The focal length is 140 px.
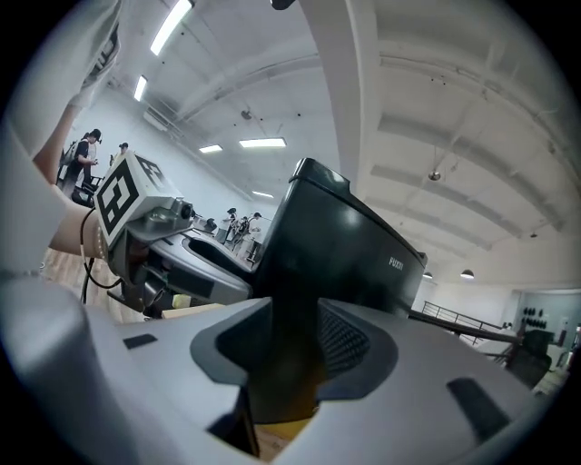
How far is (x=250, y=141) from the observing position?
8.356ft

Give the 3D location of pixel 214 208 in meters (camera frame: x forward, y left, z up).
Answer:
(5.754, 3.586, 1.194)

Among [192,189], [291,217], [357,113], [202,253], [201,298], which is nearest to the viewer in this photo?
[201,298]

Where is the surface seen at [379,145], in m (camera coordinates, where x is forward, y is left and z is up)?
(2.338, -1.827, 1.884)

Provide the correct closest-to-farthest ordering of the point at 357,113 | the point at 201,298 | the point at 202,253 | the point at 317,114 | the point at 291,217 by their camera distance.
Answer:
the point at 201,298 → the point at 291,217 → the point at 202,253 → the point at 357,113 → the point at 317,114

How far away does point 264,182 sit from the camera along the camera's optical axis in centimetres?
639.3

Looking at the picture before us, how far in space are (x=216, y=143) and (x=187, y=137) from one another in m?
1.133

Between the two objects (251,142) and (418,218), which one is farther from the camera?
(418,218)

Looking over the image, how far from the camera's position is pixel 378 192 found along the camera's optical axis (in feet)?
12.498

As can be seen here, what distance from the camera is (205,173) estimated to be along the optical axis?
4.945 metres

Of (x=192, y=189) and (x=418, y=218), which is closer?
(x=418, y=218)

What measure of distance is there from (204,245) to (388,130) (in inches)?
118.97

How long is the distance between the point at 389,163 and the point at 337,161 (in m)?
1.373

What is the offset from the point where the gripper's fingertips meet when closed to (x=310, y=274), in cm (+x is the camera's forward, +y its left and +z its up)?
(3.1, -2.5, 1.2)

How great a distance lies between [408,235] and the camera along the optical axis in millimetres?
4585

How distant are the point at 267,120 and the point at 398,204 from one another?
458.7 cm

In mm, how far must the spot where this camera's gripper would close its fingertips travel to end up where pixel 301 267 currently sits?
38

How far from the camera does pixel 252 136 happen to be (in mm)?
3530

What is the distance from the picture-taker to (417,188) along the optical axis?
9.019 ft

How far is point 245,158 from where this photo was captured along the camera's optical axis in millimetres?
4881

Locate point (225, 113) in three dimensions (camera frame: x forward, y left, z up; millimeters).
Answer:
(2728, 1790, 3232)

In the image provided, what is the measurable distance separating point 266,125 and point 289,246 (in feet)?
13.263

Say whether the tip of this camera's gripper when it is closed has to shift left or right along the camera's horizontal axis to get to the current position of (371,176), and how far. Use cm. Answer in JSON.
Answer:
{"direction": "right", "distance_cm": 214.0}

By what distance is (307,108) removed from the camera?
85.01 inches

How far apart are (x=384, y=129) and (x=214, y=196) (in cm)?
641.6

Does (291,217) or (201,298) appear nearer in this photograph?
(201,298)

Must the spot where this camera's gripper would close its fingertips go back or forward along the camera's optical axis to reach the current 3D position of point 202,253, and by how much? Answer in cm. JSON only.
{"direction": "forward", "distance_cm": 4.8}
